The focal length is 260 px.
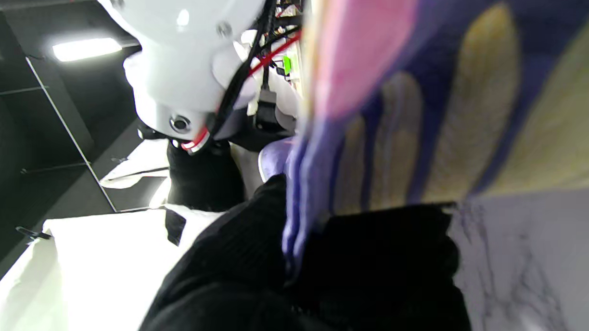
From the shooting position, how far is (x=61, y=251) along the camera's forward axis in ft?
2.86

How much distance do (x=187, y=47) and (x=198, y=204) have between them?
122 mm

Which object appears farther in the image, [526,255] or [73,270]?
[73,270]

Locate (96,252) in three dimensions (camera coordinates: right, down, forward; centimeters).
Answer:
(-65.8, 28.9, 85.4)

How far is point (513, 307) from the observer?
13.3cm

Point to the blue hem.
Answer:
(299, 185)

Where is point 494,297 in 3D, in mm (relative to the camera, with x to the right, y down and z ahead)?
(114, 75, 146)

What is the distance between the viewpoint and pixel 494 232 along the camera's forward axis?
14.3 cm

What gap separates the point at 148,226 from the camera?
91.4 cm

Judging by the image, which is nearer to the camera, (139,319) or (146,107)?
(146,107)

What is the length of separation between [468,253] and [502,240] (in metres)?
0.03

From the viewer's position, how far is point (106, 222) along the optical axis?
3.086ft

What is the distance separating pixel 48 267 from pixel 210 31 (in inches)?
43.77

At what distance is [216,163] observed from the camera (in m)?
0.20

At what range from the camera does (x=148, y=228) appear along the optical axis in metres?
0.91

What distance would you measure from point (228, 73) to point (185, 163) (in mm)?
84

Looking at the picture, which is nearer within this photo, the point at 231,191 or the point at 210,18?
the point at 210,18

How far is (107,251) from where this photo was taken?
0.85m
